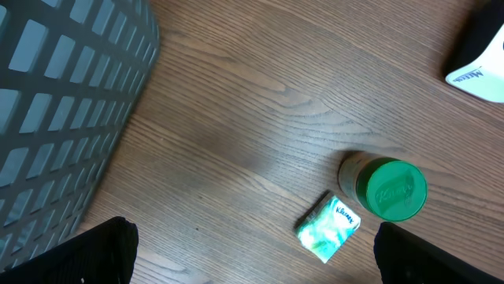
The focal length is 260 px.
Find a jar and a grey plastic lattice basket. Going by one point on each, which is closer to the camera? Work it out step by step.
Jar: pixel (382, 181), depth ≈ 26.3 cm
Grey plastic lattice basket: pixel (79, 44), depth ≈ 16.1 cm
Comparison: 16.1 < 26.3
Closer to the camera: grey plastic lattice basket
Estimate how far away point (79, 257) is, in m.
0.07
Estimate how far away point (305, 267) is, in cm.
35.6
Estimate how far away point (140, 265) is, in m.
0.35
